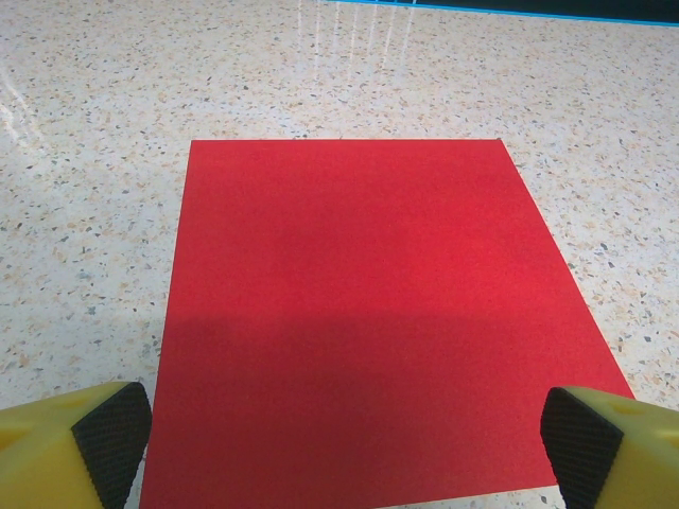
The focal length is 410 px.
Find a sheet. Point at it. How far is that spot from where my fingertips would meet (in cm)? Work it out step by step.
Where the fingertips would meet: at (345, 405), depth ≈ 9.3 cm
Sheet: at (370, 319), depth ≈ 18.0 cm
Forward = object depth − fingertip depth = 18.0 − 9.3 = 8.7 cm
Right of the fingertips ≈ 1.2 cm
Down from the fingertips ≈ -0.6 cm
Total distance = √(forward² + right² + down²) = √(8.7² + 1.2² + (-0.6)²) = 8.8 cm
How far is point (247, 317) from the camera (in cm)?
17.5
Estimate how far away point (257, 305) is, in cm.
17.9
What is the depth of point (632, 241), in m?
0.22
